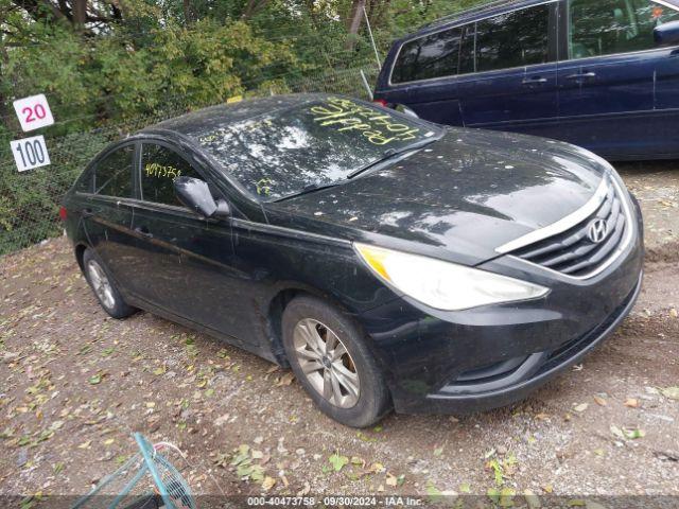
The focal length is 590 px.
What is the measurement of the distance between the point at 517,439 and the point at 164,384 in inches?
94.4

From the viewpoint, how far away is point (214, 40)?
995 cm

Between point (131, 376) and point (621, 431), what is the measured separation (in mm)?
3207

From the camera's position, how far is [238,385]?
12.5ft

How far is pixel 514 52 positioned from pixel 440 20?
1.14m

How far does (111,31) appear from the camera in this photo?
9.88 m

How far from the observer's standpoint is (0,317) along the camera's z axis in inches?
245

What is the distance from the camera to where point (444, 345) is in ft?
8.23

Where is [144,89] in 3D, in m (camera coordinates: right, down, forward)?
(-3.06, -2.59, 9.32)

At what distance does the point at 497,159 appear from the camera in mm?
3369

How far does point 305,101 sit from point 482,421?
2499 millimetres

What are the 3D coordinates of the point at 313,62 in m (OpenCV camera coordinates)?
(-0.51, -3.77, 11.63)

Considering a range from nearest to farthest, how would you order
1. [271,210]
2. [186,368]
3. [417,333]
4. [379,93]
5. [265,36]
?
[417,333]
[271,210]
[186,368]
[379,93]
[265,36]

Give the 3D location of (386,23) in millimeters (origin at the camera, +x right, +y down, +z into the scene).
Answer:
(1068, -5219, 13430)

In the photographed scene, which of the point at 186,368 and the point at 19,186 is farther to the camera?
the point at 19,186

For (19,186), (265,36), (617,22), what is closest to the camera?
(617,22)

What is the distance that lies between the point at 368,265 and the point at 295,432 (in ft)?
3.77

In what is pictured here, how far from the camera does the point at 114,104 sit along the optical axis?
30.9 ft

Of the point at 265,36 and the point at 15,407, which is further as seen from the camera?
the point at 265,36

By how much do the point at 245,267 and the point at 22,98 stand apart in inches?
279

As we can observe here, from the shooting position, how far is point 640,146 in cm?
516

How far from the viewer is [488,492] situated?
2566mm

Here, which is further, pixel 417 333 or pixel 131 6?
pixel 131 6
